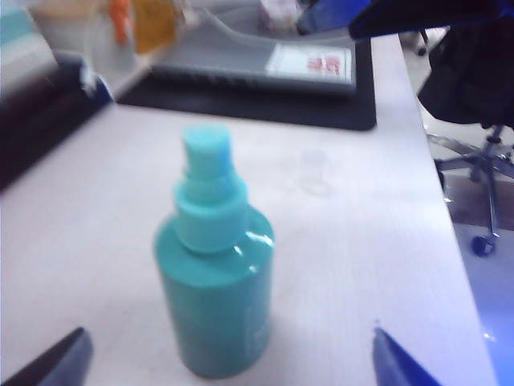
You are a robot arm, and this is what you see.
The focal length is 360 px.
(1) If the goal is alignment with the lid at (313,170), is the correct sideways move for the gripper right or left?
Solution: right
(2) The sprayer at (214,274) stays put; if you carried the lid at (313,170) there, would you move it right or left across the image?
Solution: left
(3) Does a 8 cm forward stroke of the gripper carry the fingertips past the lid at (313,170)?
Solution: no
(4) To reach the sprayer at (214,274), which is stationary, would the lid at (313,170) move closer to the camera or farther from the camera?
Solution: closer
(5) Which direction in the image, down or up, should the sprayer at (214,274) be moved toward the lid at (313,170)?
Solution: up
